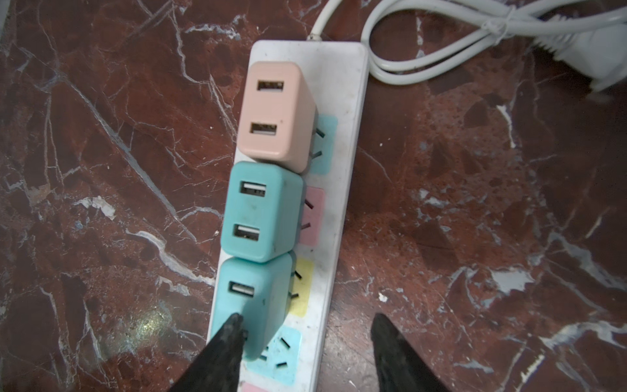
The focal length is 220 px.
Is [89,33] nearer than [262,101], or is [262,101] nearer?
[262,101]

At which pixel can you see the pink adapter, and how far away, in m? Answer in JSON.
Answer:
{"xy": [274, 112], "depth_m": 0.096}

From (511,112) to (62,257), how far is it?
0.41 metres

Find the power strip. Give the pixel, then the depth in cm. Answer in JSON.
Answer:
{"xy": [342, 170], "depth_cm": 13.4}

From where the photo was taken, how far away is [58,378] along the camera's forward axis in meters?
0.23

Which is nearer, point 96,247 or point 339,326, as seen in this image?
point 339,326

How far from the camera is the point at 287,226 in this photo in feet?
0.36

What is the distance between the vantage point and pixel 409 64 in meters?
0.15

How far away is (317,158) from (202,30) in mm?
160

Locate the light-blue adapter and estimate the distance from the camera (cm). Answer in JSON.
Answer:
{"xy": [258, 298], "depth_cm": 9.7}

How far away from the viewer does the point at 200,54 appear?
0.19 meters

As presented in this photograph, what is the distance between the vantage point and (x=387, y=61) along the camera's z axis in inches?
6.00

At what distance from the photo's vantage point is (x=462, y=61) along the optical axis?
0.469 feet

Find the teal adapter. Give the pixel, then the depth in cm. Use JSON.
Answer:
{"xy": [261, 210], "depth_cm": 9.6}

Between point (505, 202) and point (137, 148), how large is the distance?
0.30 meters

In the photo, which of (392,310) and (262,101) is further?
(392,310)

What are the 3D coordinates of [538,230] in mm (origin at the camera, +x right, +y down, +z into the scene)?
(144, 19, 136)

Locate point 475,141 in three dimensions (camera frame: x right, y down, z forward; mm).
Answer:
(111, -34, 144)

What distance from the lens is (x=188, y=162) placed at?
195 mm

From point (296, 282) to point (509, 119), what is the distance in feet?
0.55

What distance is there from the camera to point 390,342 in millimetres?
75
